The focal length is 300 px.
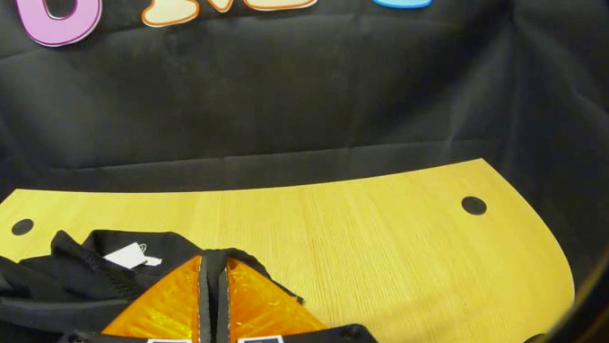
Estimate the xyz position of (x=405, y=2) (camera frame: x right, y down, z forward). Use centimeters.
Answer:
(26.9, -40.8, 54.4)

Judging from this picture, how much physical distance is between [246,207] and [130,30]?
0.484 metres

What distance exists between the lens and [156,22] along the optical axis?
1.588 feet

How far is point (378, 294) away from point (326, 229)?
0.155 meters

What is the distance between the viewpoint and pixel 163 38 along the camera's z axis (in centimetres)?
50.7

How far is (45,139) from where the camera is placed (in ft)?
1.855

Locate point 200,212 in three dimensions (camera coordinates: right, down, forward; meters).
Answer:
(-0.176, 0.081, 0.484)

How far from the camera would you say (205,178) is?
724mm

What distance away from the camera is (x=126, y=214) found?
460 mm

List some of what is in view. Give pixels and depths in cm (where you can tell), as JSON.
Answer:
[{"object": "tag", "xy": [131, 256], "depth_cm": 35.8}, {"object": "garment", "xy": [43, 282]}]

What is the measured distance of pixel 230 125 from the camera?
653 millimetres

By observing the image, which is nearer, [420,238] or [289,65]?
[420,238]

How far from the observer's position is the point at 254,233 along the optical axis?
445 mm

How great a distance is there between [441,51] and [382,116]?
25.0 cm

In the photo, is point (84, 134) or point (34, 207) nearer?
point (34, 207)

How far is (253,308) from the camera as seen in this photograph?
0.097 m

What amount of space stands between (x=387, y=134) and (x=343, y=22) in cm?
32.3
